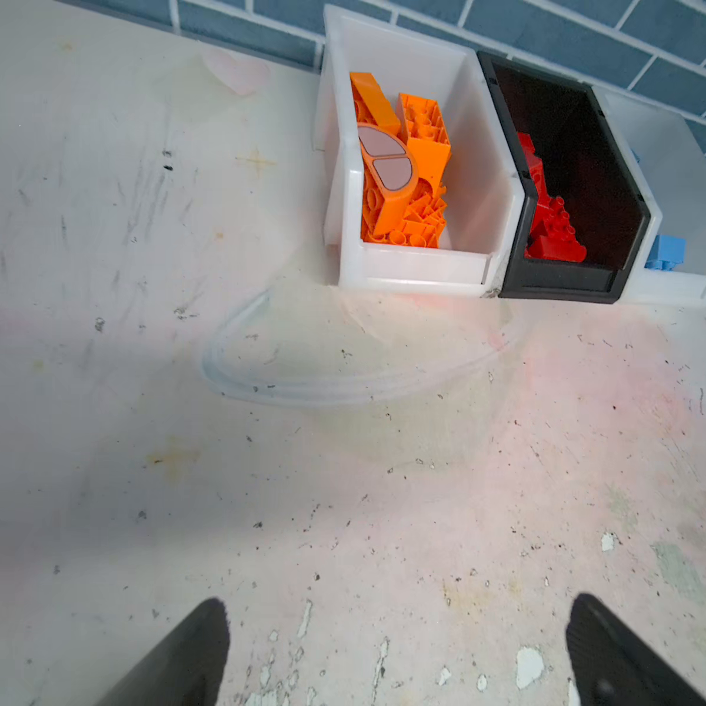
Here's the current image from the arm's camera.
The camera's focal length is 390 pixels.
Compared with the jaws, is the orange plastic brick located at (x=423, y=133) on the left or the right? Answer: right
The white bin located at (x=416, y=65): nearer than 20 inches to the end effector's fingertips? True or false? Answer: true
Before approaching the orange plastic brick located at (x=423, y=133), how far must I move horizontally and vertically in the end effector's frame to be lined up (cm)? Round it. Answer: right by 2 centimetres; up by 11 centimetres
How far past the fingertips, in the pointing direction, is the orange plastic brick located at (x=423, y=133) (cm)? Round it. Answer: 27 centimetres
